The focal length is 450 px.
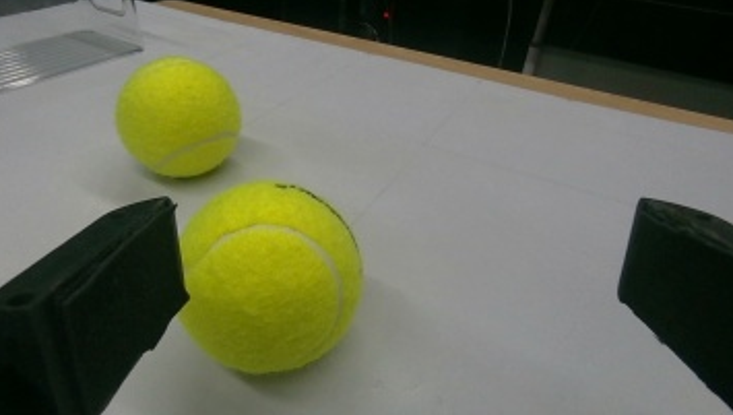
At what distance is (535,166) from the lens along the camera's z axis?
29.7 centimetres

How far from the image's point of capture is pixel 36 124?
29.9 centimetres

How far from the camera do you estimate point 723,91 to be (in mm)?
1312

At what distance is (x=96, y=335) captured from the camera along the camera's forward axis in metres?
0.063

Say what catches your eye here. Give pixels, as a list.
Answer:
- long clear tray (17,58)

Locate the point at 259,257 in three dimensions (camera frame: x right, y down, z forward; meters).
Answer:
(-0.031, 0.014, 0.130)

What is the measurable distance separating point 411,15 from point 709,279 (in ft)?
6.088

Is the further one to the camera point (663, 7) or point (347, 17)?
point (347, 17)

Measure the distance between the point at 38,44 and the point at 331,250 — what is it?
35.0cm

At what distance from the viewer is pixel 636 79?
1.407m

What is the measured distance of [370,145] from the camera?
305 millimetres

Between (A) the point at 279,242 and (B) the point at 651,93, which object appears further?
(B) the point at 651,93

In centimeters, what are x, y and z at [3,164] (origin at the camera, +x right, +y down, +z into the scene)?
(-21.3, -2.5, 25.9)

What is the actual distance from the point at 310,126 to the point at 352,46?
217mm

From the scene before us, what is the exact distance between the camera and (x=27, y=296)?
5.7 centimetres

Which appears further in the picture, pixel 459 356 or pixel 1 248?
pixel 1 248

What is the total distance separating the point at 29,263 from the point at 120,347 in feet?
0.566

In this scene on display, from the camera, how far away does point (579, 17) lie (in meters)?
1.405
